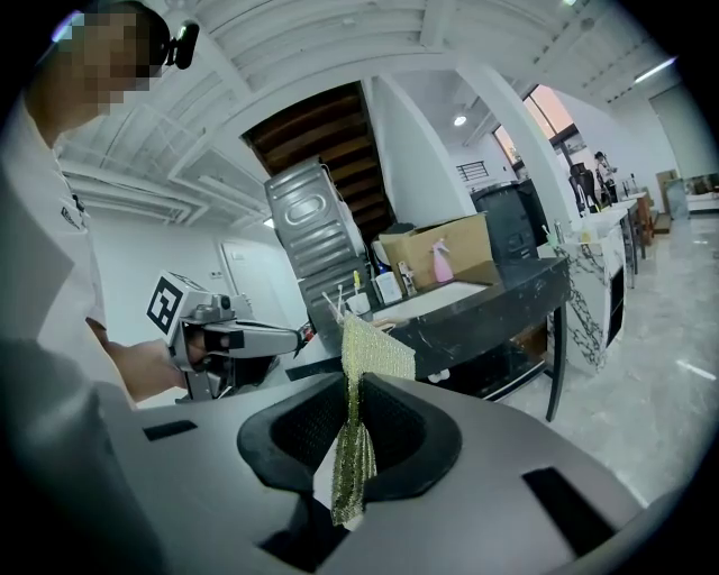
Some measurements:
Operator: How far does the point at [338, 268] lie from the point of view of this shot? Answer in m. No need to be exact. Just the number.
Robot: 1.17
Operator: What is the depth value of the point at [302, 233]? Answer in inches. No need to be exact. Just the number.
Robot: 45
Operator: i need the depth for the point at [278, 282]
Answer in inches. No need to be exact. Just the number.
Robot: 137
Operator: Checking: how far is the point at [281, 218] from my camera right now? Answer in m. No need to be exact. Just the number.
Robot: 1.14
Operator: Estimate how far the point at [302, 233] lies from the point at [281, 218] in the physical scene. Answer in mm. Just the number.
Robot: 210
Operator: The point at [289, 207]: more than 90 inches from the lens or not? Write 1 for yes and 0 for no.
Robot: 0
